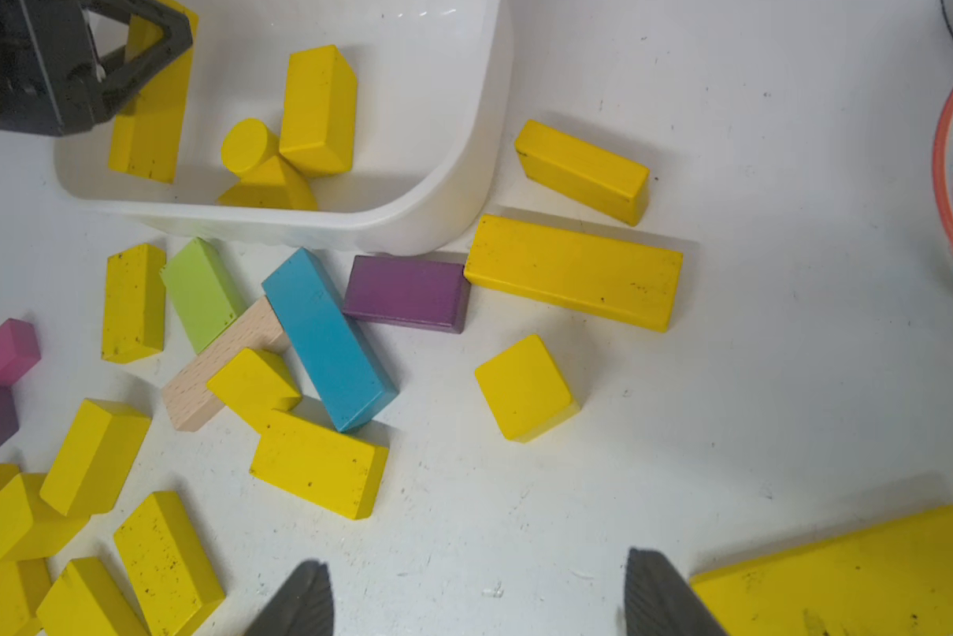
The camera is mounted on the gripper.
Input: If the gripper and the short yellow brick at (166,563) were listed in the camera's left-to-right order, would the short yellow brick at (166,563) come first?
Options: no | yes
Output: yes
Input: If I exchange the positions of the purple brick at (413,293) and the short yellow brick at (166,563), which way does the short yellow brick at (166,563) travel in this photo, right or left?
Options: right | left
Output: right
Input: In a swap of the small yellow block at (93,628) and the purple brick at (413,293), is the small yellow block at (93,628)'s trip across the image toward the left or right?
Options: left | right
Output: right
